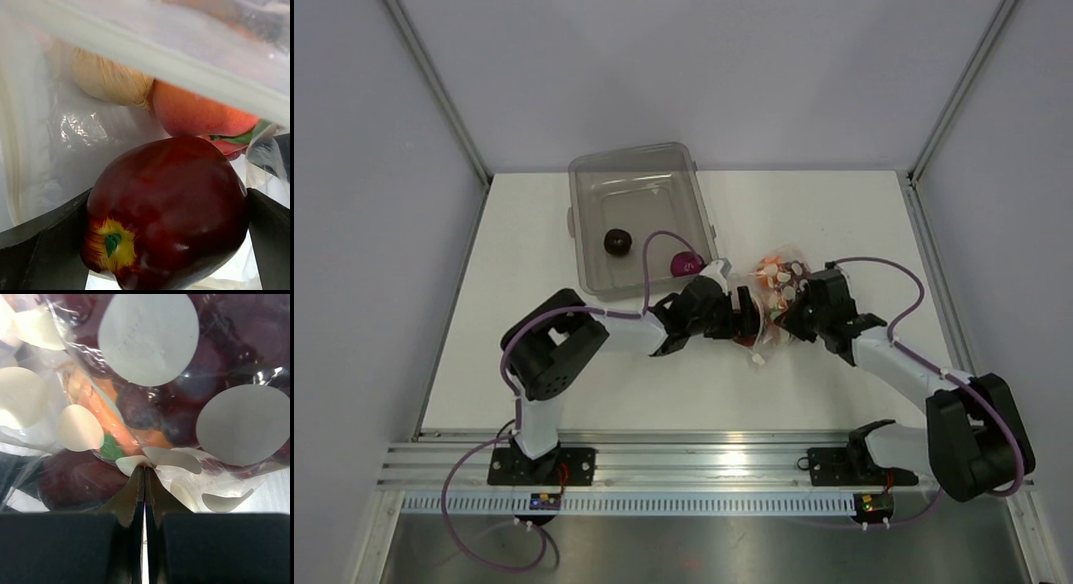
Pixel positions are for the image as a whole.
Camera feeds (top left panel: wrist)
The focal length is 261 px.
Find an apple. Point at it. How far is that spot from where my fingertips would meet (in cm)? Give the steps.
Where the fingertips would meet: at (174, 196), depth ≈ 14.9 cm
Apple: at (167, 221), depth ≈ 9.4 cm
Ahead = object depth - fingertip depth = 9.4 - 14.9 = -5.5 cm
Right of the fingertips ≈ -0.2 cm
Down from the fingertips ≈ 0.2 cm
Distance = √(ahead² + right² + down²) = √((-5.5)² + (-0.2)² + 0.2²) = 5.5 cm
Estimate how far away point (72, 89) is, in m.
0.139
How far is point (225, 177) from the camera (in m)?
0.117
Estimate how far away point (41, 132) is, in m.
0.131
